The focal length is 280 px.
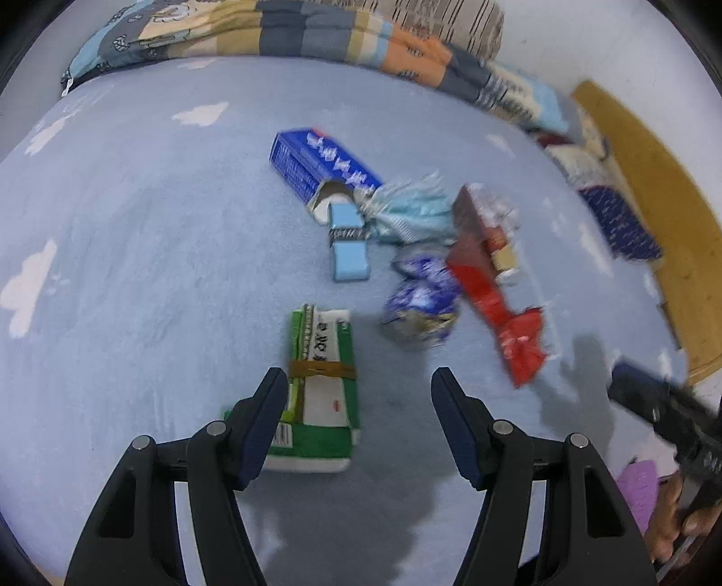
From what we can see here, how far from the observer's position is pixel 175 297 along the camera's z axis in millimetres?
153

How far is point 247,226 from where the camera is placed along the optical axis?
196mm

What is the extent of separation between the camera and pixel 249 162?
231 mm

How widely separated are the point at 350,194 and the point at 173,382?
0.18m

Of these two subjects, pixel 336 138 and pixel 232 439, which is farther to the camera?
pixel 336 138

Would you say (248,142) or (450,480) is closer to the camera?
(450,480)

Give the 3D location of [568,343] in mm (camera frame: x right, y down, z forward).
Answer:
(239, 50, 247)

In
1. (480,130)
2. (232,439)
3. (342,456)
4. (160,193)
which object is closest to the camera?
(232,439)

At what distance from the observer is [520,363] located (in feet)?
0.66

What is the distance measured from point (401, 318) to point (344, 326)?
0.04 m

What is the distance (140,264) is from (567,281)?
47.5 centimetres

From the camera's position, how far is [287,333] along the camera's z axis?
0.17 m

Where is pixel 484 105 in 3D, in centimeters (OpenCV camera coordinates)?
(36.2, -56.1, 59.3)

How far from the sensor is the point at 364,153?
29.0 centimetres

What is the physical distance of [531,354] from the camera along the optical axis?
0.661 feet

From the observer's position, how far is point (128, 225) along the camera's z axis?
0.535 feet

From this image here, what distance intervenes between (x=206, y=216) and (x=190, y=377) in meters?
0.12

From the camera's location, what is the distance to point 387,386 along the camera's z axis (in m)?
0.17

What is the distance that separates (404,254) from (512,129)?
0.77 metres

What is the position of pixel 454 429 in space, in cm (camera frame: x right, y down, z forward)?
(3.1, 4.3, 8.1)

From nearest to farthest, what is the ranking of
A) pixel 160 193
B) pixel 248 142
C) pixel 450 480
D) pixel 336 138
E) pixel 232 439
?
pixel 232 439, pixel 450 480, pixel 160 193, pixel 248 142, pixel 336 138

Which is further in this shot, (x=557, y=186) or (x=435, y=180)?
(x=557, y=186)

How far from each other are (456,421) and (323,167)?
0.20 metres
